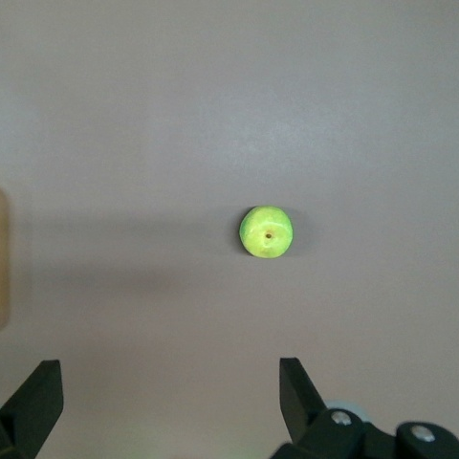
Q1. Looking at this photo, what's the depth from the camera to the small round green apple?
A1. 548 millimeters

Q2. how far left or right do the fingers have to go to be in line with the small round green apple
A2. 119 millimeters to the right

